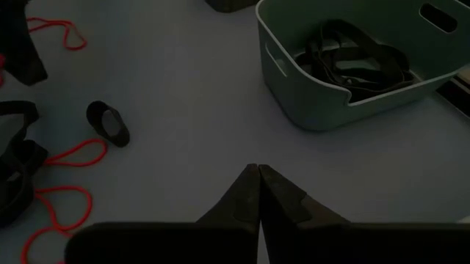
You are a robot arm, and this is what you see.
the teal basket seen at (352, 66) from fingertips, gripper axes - Right by 13.6 centimetres; up by 2.9 centimetres; forward by 21.5 centimetres
